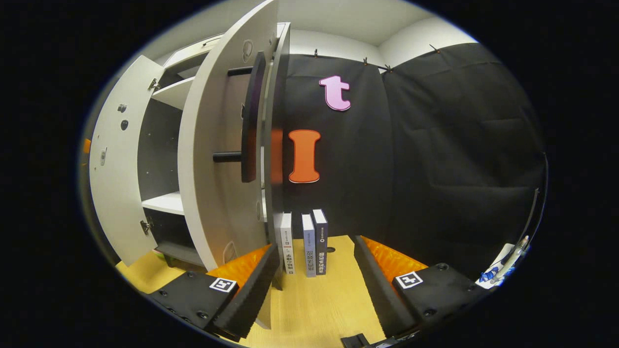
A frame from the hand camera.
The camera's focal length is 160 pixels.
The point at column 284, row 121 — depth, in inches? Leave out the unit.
31.4
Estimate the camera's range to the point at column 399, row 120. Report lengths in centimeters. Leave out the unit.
82.6
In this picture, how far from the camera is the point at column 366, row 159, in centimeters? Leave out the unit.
86.2
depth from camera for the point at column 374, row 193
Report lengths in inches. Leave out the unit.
34.7
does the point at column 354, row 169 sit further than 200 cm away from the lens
no
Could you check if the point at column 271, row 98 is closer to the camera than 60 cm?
yes
